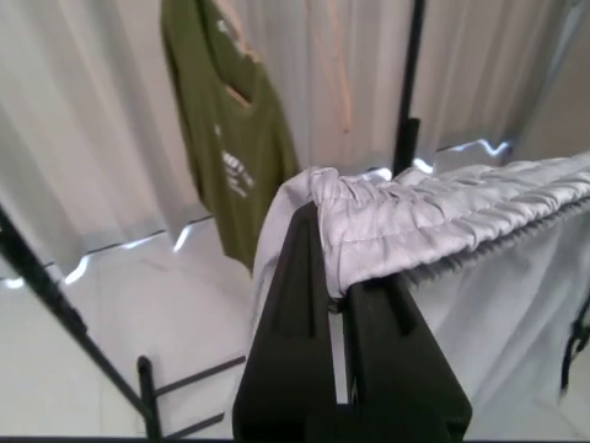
- From this vantage point, how far off is the surface at [198, 389]? Reply in plain English.
- 116cm or so.
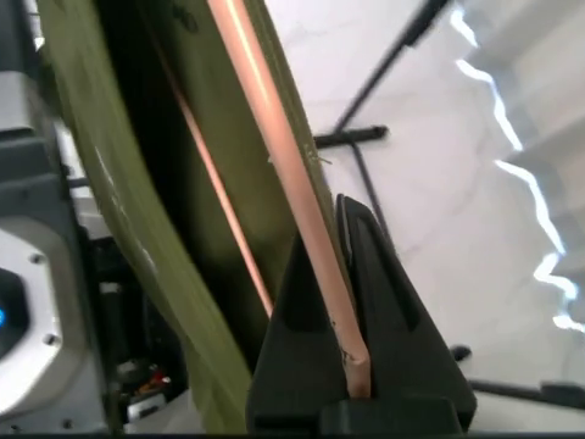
- From this vantage point, how far off is the surface at [50, 168]? Reply in plain English.
- 32cm or so.
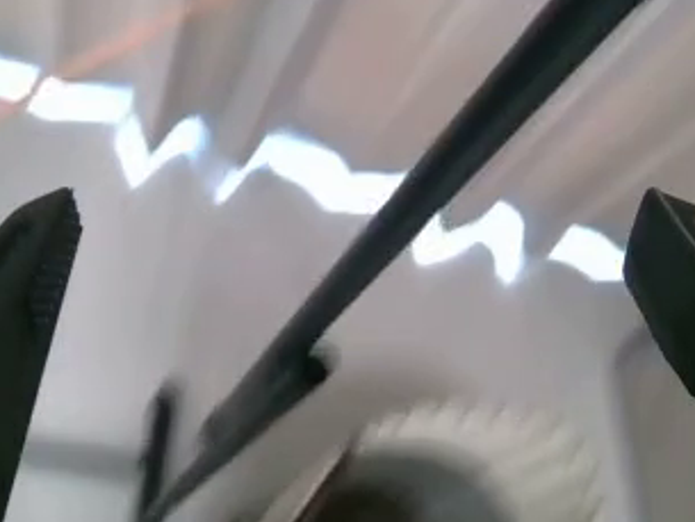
- From this vantage point, how far off is the surface at [258, 144]? Reply in plain English.
- 135cm or so.
